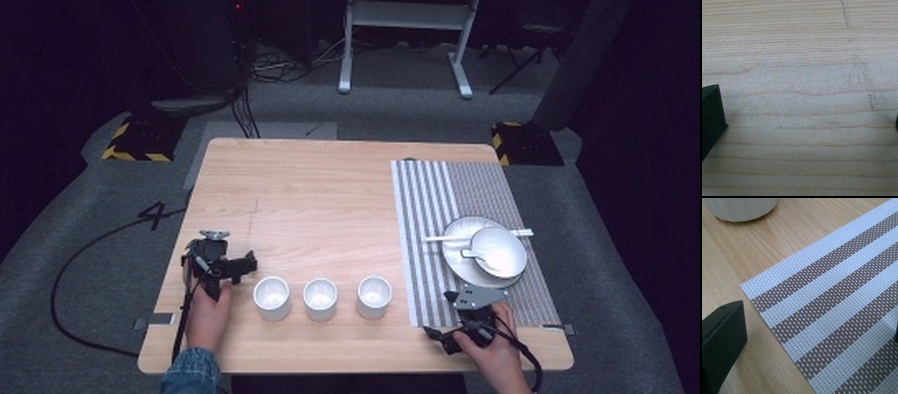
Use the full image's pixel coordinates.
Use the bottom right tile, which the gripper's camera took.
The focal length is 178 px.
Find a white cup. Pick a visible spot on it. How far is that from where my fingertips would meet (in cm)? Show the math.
Where the fingertips would meet: pixel (820, 306), depth ≈ 11.2 cm
White cup: pixel (740, 207), depth ≈ 12.8 cm
Forward = object depth - fingertip depth = 12.8 - 11.2 = 1.6 cm
Right of the fingertips ≈ -5.6 cm
Down from the fingertips ≈ -7.1 cm
Distance = √(forward² + right² + down²) = √(1.6² + (-5.6)² + (-7.1)²) = 9.2 cm
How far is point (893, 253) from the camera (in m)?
0.128
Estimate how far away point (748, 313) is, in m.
0.106
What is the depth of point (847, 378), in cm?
8.9
